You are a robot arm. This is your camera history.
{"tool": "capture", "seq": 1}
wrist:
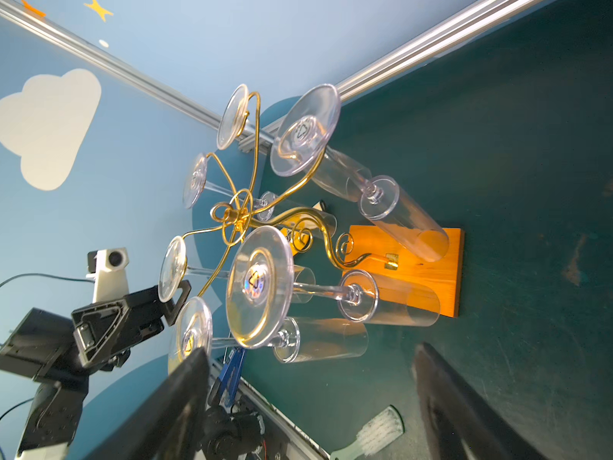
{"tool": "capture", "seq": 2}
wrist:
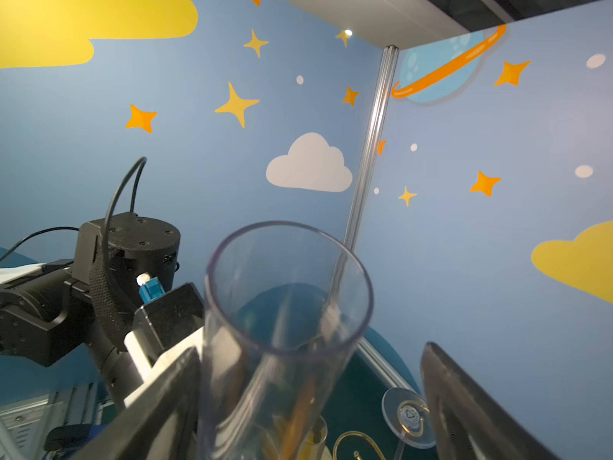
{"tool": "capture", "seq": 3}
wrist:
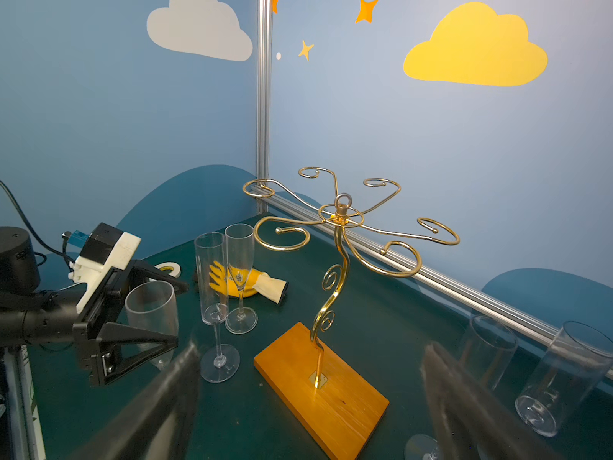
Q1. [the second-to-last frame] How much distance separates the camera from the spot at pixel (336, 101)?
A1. 0.749 metres.

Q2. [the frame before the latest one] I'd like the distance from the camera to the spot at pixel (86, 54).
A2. 0.462 metres.

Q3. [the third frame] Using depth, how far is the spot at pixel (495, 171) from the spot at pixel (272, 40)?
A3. 0.729 metres.

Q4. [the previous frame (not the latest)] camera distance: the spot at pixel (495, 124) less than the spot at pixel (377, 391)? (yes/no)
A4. Yes.

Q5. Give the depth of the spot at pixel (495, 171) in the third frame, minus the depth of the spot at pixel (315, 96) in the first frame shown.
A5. 0.337 metres.

